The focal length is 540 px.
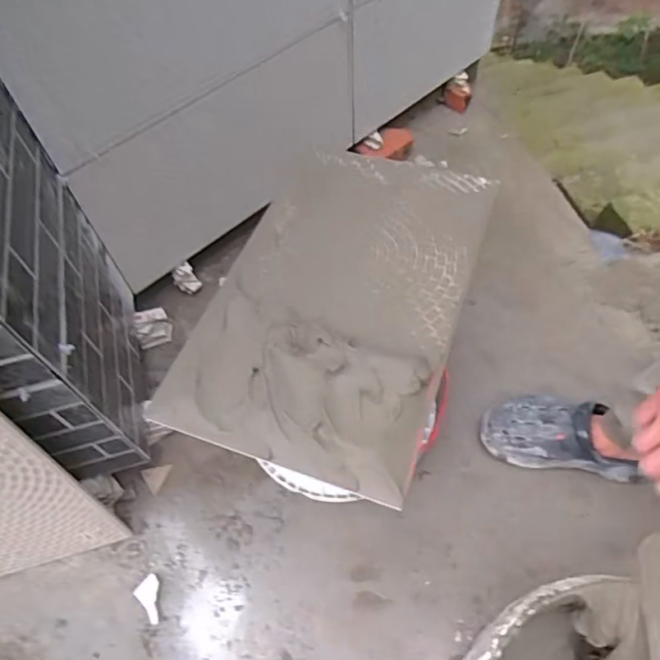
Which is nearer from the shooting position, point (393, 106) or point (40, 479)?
point (40, 479)

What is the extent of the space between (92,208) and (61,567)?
574mm

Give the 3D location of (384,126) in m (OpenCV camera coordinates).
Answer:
(0.128, -0.478, 1.261)

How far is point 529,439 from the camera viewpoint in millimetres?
858

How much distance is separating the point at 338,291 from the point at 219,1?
50.4 centimetres

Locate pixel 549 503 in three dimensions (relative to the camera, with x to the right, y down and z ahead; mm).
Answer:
(351, 278, 858)

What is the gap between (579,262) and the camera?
1.090 m

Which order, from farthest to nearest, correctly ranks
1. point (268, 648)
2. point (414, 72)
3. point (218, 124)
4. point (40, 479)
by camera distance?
point (414, 72) → point (218, 124) → point (268, 648) → point (40, 479)

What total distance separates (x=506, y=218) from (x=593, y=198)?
1.364m

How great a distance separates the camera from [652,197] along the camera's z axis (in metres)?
2.056

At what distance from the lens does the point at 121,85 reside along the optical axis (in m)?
0.789

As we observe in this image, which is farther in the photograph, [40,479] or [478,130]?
[478,130]

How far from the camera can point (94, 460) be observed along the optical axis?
809 mm

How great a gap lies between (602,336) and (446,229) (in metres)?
0.486

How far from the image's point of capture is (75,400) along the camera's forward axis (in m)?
0.657

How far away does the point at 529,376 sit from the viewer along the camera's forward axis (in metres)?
0.968

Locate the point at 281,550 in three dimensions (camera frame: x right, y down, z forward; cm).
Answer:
(-7.5, 34.5, 84.0)

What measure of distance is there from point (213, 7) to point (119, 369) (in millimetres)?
570

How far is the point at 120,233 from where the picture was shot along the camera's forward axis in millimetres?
941

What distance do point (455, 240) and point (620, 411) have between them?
345 mm

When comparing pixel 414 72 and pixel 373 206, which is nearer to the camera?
pixel 373 206

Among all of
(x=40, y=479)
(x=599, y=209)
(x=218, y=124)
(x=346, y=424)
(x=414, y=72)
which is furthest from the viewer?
(x=599, y=209)

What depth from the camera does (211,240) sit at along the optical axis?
1.087 metres
